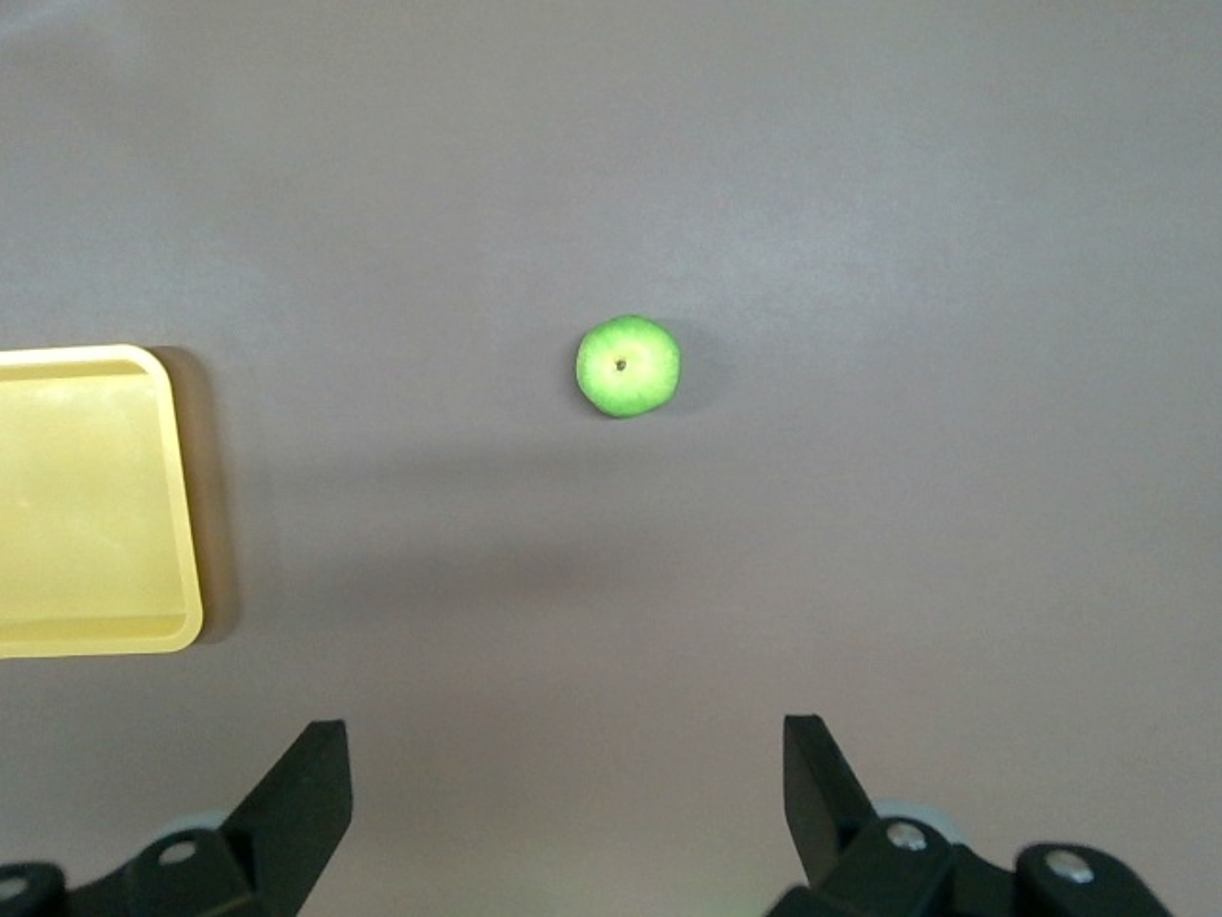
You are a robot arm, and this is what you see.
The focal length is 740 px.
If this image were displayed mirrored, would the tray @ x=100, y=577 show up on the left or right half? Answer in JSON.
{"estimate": "right"}
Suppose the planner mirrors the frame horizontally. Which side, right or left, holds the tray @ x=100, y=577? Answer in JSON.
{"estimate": "right"}
